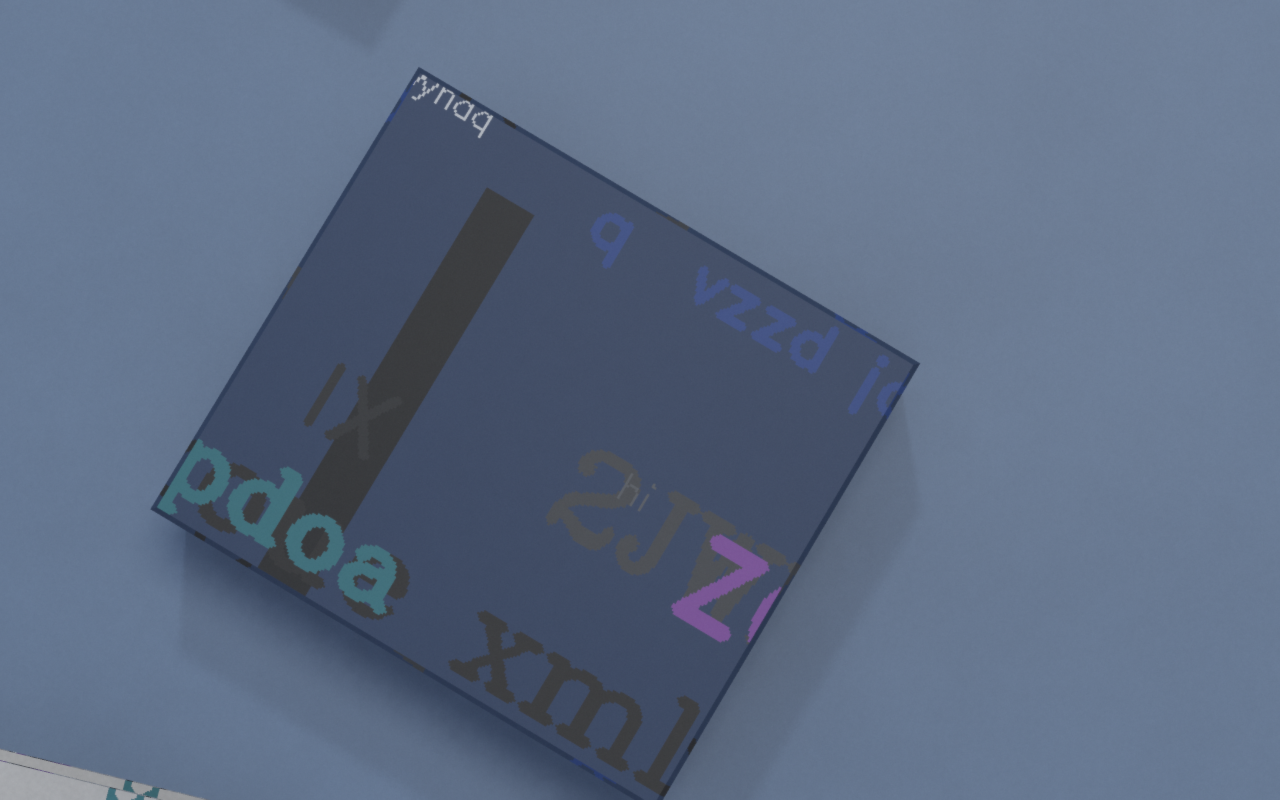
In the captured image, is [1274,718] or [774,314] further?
[1274,718]

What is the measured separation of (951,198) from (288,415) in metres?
0.11

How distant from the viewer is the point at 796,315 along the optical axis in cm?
33.8

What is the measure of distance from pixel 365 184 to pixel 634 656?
3.01 inches

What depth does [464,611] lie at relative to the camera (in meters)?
0.34

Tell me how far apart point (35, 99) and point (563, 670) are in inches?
4.80

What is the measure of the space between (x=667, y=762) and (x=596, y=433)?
1.85 inches

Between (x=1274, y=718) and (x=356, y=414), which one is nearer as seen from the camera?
(x=356, y=414)

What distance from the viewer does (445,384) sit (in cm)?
33.7

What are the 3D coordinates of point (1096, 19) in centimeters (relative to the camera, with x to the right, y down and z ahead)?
(7.0, -5.8, 36.9)

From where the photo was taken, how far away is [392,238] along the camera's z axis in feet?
1.11

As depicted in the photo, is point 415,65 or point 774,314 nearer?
point 774,314

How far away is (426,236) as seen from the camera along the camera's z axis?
0.34 m

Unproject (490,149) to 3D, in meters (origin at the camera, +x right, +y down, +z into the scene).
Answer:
(-0.021, -0.035, 0.339)

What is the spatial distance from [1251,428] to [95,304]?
0.18 metres

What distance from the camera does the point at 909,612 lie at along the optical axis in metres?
0.36

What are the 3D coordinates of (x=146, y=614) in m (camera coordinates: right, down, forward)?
(-0.075, 0.032, 0.363)

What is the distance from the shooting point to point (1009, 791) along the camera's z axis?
1.186 feet

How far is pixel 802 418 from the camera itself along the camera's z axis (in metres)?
0.34

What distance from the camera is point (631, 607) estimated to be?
0.34m
